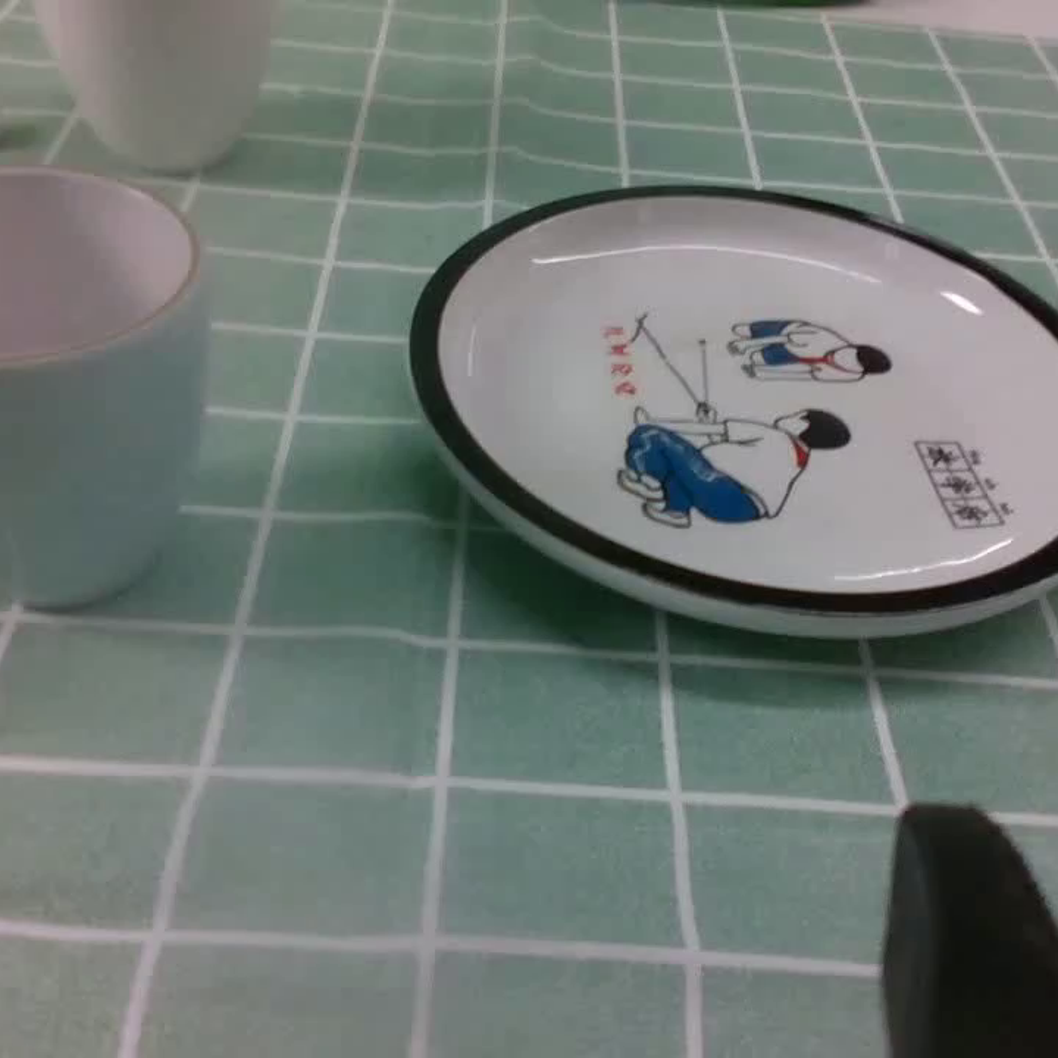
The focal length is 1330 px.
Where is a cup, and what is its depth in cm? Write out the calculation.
Position in the image: (5, 310)
Opposite edges: (2, 168), (2, 582)
Size in pixels = 582 − 168 = 414 px
True size ≈ 8.8 cm
Distance from the camera = focal length × true size ÷ size in pixels = 1330 × 8.8 ÷ 414 = 28.3 cm
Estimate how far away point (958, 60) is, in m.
0.59
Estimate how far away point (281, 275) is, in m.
0.41
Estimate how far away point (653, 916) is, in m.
0.26
